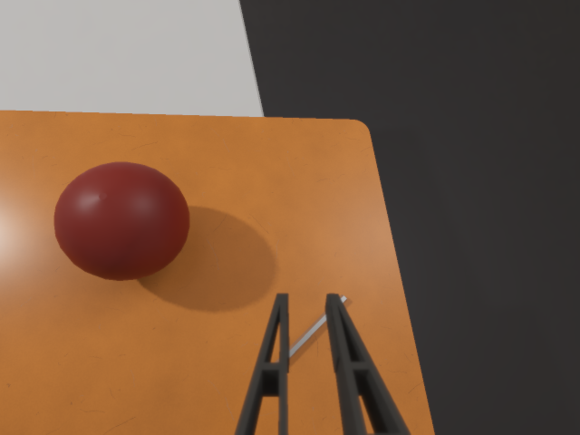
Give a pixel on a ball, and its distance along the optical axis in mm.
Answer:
(121,221), 142 mm

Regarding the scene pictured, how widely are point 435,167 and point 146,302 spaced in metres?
1.101

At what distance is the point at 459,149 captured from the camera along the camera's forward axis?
1.118 metres

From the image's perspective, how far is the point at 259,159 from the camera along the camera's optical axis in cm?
23.7

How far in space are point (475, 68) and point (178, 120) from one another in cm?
150.4

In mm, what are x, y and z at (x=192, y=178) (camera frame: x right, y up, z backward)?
(-72, 30, -224)

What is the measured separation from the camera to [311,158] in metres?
0.245

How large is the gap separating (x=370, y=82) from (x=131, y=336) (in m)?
1.235

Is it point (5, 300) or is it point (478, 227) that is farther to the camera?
point (478, 227)

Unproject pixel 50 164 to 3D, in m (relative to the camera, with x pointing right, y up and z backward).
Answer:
(-0.168, 0.037, -0.212)

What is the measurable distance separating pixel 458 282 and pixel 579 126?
3.225 ft

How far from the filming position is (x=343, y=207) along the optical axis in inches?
9.15

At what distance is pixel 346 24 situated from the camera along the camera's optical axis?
4.203 ft

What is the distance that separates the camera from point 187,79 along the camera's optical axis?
25.6 cm

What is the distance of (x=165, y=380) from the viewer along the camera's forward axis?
0.575 ft

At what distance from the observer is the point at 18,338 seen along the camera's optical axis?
173 mm
